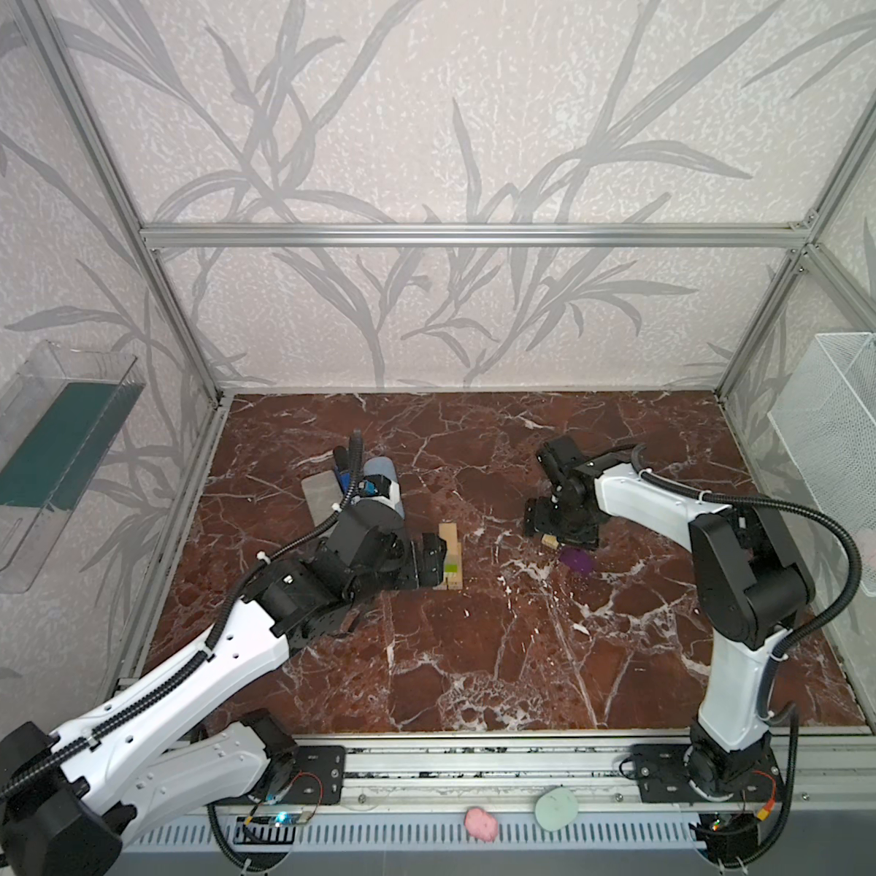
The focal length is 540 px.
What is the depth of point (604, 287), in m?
1.08
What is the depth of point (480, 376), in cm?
126.1
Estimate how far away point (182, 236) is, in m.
0.96
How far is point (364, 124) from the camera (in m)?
0.85
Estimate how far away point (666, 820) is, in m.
0.72
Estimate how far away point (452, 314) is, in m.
1.13
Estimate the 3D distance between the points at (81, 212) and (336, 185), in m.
0.40
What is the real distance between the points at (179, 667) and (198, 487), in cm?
70.6
